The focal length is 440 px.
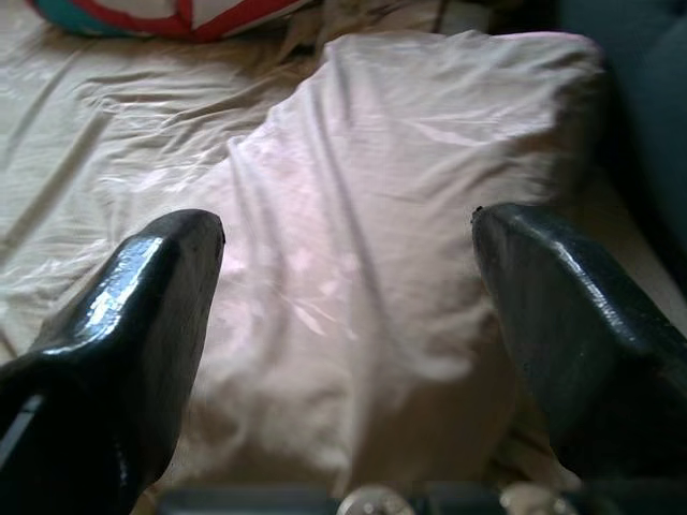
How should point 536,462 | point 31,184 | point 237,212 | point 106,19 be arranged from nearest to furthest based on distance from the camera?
point 536,462 → point 237,212 → point 31,184 → point 106,19

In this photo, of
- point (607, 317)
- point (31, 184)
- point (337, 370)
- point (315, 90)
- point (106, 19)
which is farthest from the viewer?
point (106, 19)

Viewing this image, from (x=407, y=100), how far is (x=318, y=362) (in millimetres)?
331

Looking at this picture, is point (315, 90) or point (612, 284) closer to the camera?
point (612, 284)

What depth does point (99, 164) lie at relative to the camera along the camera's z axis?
0.665m

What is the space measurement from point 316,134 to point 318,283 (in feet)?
0.692

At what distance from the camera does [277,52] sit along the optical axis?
0.810m

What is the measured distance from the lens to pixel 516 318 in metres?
0.084

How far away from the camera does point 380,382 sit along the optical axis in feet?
0.803

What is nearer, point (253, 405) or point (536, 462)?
point (253, 405)

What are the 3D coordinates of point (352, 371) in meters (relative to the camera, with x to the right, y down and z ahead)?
(0.006, 0.069, 0.255)

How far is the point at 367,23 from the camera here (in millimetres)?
716

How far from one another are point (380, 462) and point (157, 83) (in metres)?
0.804

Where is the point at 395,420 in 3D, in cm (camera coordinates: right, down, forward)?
(3.0, 9.1, 23.7)

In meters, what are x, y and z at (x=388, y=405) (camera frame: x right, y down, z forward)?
(0.026, 0.083, 0.238)

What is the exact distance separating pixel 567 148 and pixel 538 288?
0.392m

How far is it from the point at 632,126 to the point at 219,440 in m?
0.508

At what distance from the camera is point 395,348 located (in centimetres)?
26.2

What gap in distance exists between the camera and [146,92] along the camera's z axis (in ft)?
2.576

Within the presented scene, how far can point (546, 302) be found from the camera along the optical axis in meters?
0.073

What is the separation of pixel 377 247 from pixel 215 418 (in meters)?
0.163

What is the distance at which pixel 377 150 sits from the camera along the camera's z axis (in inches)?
16.73

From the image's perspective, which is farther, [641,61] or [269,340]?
[641,61]
